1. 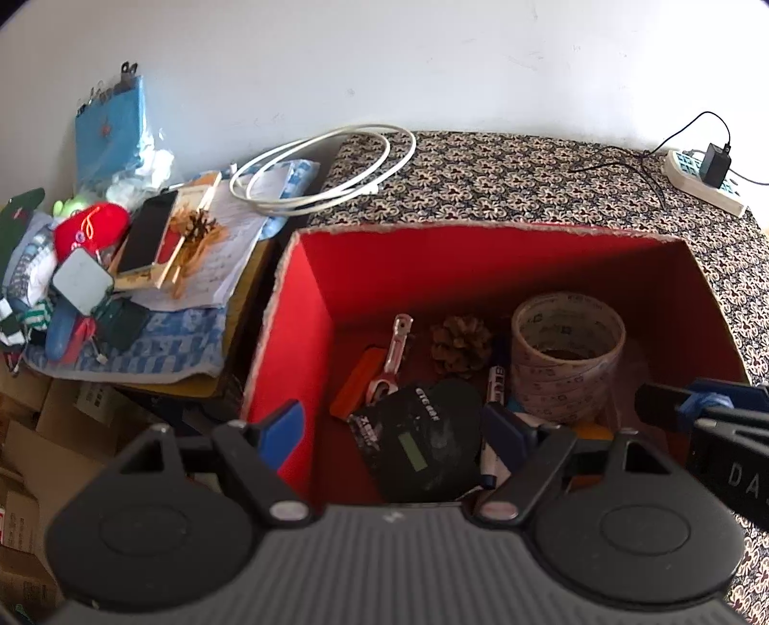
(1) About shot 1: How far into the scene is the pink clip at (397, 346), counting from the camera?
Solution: About 28.0 centimeters.
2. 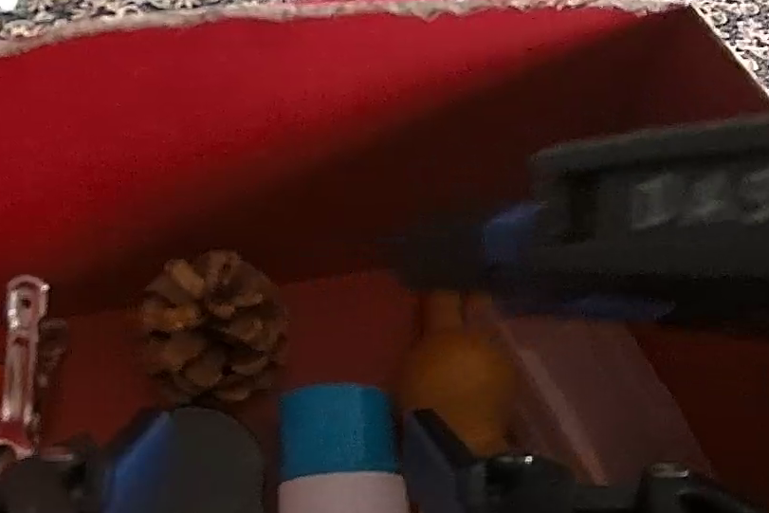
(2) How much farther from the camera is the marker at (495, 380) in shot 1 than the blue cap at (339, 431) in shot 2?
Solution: 5.7 centimeters.
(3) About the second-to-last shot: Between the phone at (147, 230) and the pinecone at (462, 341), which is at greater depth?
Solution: The phone.
